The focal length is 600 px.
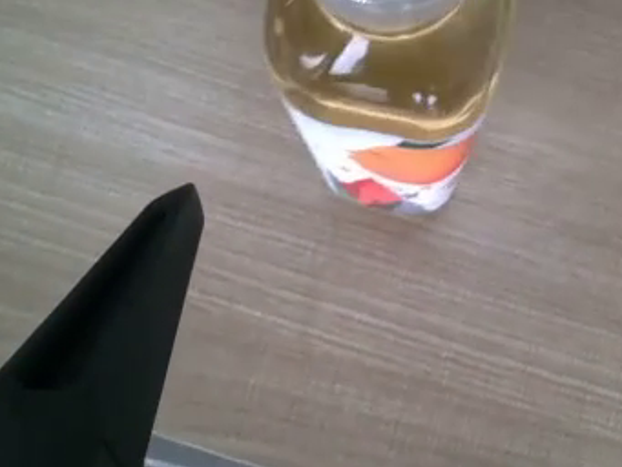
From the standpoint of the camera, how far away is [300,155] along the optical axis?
0.969 feet

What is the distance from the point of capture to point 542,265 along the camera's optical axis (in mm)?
276

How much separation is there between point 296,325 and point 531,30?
0.192 meters

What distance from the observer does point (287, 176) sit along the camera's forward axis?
0.294m

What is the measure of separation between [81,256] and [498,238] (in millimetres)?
200

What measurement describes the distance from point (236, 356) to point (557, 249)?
0.529 feet

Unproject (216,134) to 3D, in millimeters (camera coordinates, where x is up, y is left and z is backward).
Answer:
(49, 45, -301)

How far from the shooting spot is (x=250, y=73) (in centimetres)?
30.5

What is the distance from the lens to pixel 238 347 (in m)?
0.283

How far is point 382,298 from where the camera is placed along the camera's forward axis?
0.919 feet

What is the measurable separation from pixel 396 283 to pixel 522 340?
6.5 cm

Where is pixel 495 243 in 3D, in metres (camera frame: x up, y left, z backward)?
(-0.005, -0.090, -0.280)

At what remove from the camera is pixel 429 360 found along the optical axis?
0.897 ft

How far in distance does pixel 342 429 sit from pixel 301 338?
4.5cm

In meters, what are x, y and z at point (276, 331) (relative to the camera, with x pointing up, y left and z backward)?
(-0.045, 0.015, -0.282)

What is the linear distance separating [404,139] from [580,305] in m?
0.160

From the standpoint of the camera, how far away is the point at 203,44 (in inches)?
12.21

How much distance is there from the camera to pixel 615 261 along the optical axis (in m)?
0.274
